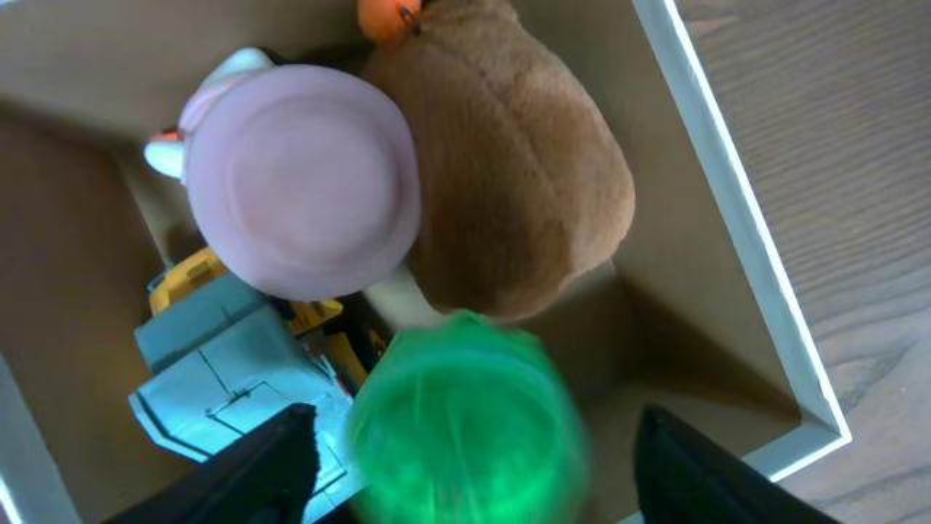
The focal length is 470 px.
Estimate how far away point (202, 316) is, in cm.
13.5
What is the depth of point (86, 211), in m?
0.163
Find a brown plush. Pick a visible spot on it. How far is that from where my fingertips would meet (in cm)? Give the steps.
Where the fingertips would meet: at (464, 430), depth ≈ 9.5 cm
Brown plush: at (525, 175), depth ≈ 13.2 cm
Ahead = object depth - fingertip depth = 13.2 - 9.5 = 3.7 cm
Right of the fingertips ≈ 1.7 cm
Down from the fingertips ≈ -5.8 cm
Distance = sqrt(ahead^2 + right^2 + down^2) = sqrt(3.7^2 + 1.7^2 + (-5.8)^2) = 7.1 cm
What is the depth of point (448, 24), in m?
0.142
